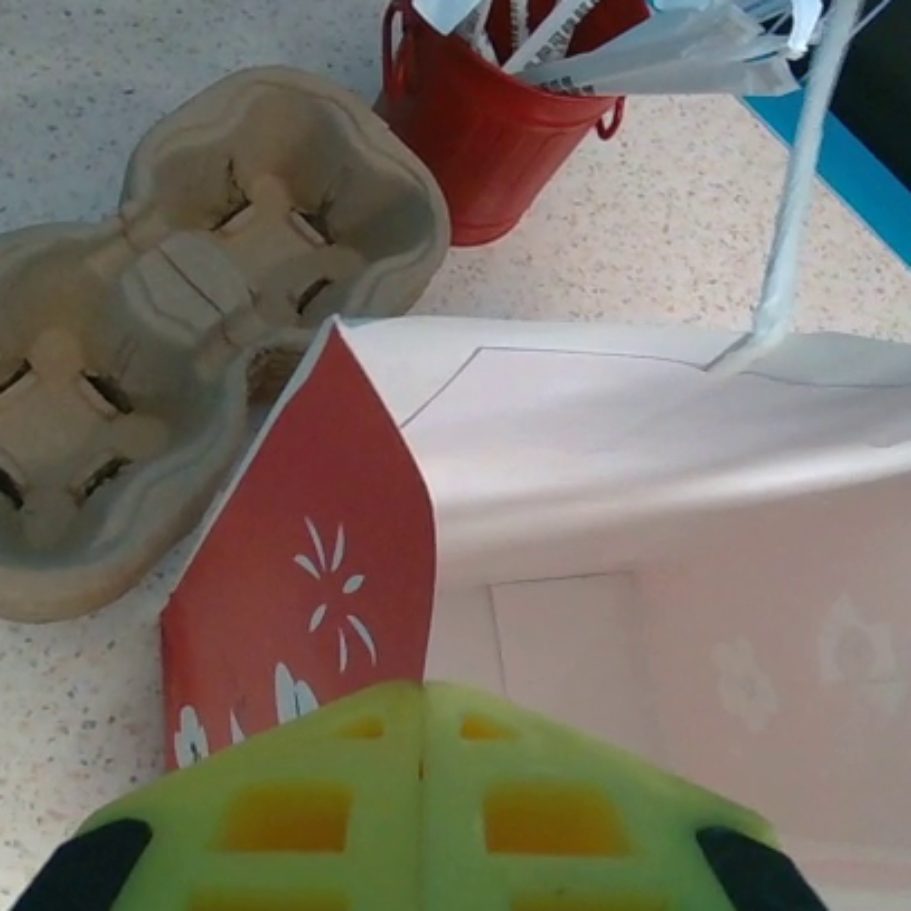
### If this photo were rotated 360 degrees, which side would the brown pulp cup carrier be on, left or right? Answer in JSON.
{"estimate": "left"}

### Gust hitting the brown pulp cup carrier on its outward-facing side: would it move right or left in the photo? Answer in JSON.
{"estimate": "right"}

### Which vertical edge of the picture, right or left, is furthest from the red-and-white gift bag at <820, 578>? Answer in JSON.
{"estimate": "left"}

